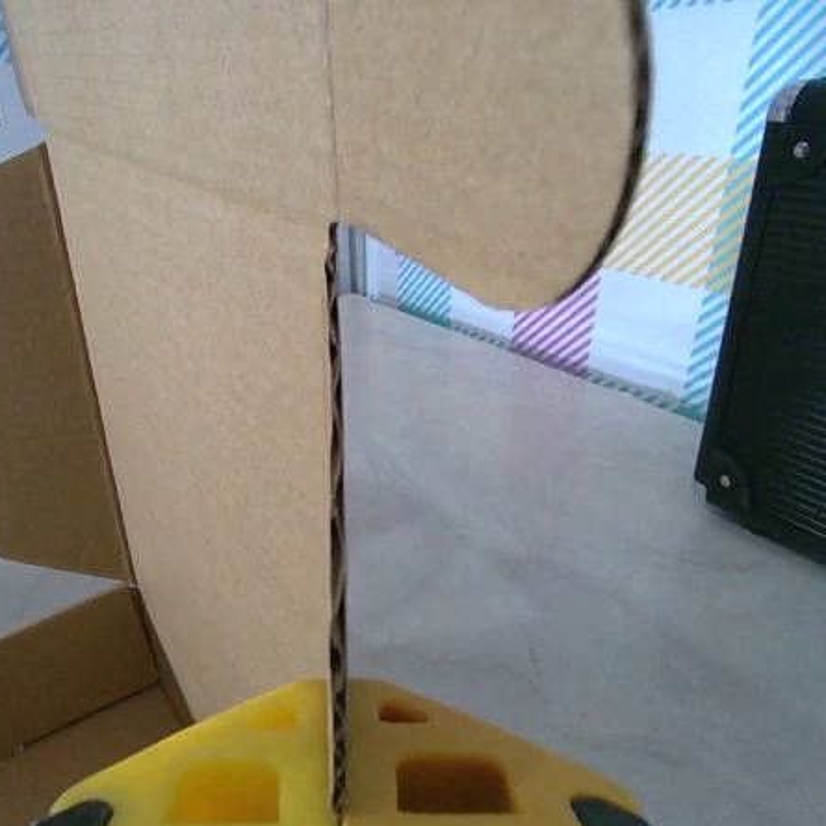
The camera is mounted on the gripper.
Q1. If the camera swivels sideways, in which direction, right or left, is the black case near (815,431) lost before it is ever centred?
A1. Left.

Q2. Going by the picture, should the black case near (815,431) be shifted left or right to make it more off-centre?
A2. Right.

